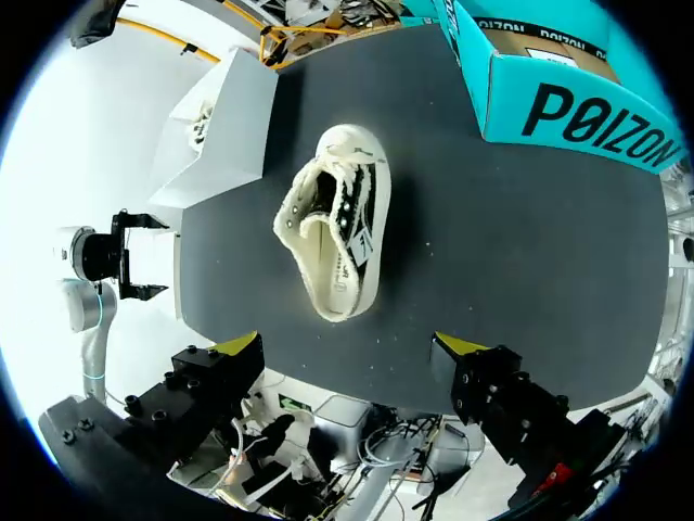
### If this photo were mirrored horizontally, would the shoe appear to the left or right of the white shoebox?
Left.

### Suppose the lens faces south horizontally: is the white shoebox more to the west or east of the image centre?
East.

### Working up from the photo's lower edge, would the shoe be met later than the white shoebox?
No.

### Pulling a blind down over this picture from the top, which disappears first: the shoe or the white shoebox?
The white shoebox.

